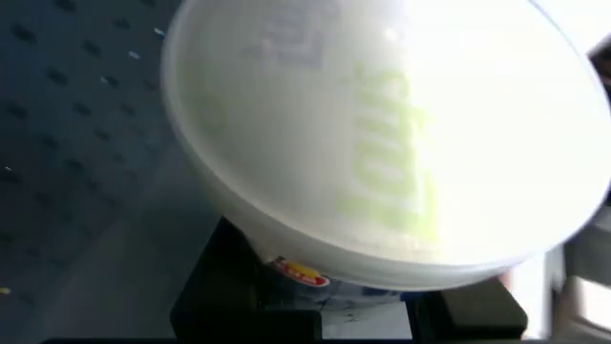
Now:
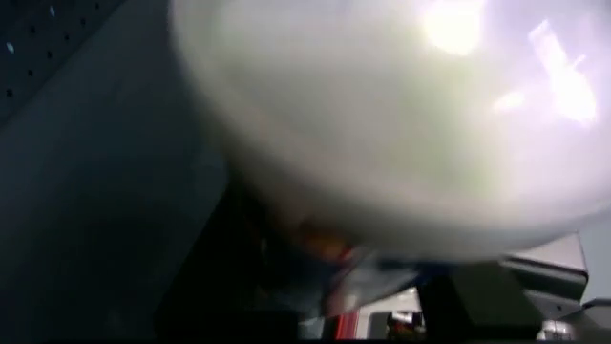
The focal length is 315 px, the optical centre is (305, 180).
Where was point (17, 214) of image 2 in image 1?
[168, 249]
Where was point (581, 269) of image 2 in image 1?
out of view
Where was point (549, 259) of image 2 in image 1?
out of view
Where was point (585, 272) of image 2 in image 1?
out of view
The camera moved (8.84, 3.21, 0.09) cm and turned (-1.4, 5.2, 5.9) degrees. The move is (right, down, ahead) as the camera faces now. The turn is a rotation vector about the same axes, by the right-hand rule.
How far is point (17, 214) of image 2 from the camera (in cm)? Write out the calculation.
In image 1: (168, 249)
Lens distortion: small
Corrected for the turn = (168, 249) rotated by (1.4, -5.2, -5.9) degrees = (141, 260)
Parallax in x = 141 − 17 = 124 px
Pixels from centre = 141 − 305 = -164 px
Depth = (focal length × move right − pixels from centre × move ahead) ÷ parallax = (315 × 8.84 − (-164) × 0.09) ÷ 124 = (2784.6 − (-14.76)) ÷ 124 = 2799.36 ÷ 124 = 22.6 cm
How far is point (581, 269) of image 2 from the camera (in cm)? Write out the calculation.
In image 1: out of view, so can't triangulate
Estimated depth ≈ 37.4 cm
